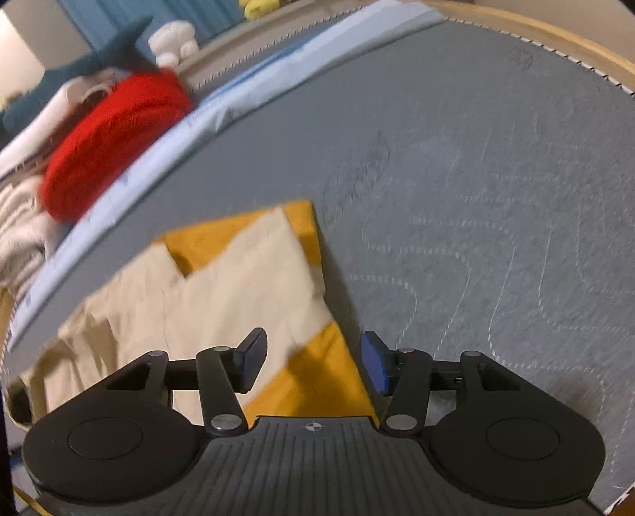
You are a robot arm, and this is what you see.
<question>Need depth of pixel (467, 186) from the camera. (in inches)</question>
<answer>10.9 inches</answer>
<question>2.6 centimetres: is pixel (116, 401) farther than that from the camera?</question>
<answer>Yep</answer>
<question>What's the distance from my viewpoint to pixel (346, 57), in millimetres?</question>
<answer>581 millimetres</answer>
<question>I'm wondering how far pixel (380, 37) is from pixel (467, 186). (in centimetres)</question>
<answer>57.2 centimetres</answer>
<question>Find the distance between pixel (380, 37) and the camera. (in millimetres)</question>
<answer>566 millimetres</answer>
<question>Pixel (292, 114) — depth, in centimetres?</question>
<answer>51.3 centimetres</answer>
